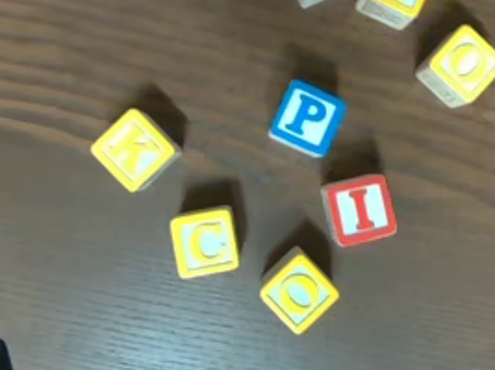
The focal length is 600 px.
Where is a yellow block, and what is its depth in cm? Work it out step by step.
Pixel: (201, 228)
Edges: (199, 211), (210, 273)
Span in pixels = sqrt((210 - 199)^2 + (273 - 211)^2) = 63 px
Physical span ≈ 3.1 cm
Distance from the camera = focal length * physical span / span in pixels = 600 * 3.1 / 63 = 29.5 cm
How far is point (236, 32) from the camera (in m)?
0.33
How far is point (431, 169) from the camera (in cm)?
33.2
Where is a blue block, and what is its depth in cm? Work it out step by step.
Pixel: (312, 111)
Edges: (281, 107), (337, 132)
Span in pixels = sqrt((337 - 281)^2 + (132 - 107)^2) = 61 px
Physical span ≈ 3.0 cm
Distance from the camera = focal length * physical span / span in pixels = 600 * 3.0 / 61 = 29.5 cm
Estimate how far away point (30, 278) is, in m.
0.32
